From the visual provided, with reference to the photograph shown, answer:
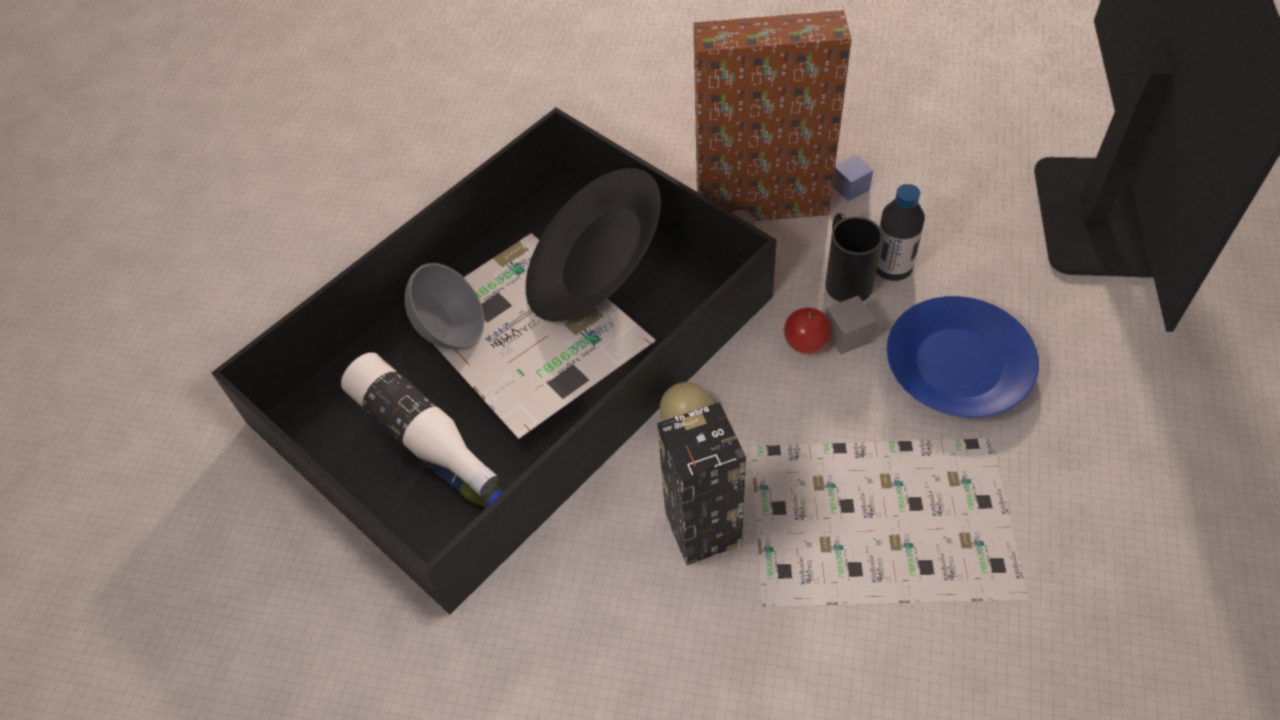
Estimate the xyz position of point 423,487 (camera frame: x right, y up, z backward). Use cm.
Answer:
(-26.9, -15.8, -130.5)

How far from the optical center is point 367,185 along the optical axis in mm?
1615

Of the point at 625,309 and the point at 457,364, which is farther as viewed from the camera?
the point at 625,309

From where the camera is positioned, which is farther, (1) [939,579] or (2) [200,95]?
(2) [200,95]

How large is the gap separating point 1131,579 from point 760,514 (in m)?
0.42

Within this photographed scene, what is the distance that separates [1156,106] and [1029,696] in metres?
0.72

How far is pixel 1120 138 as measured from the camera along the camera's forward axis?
1343 millimetres

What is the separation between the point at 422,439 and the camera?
123.3 cm

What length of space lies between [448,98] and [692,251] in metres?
0.52

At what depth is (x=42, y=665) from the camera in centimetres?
120.6

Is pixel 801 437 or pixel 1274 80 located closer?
pixel 1274 80

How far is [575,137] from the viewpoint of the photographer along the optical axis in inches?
59.74

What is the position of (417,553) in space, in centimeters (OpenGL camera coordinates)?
(-26.5, -23.1, -125.5)

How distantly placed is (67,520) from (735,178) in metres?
0.97

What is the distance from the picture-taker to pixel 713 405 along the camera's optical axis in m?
1.10

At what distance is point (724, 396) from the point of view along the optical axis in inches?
53.48

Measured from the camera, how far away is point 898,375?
1.34 meters
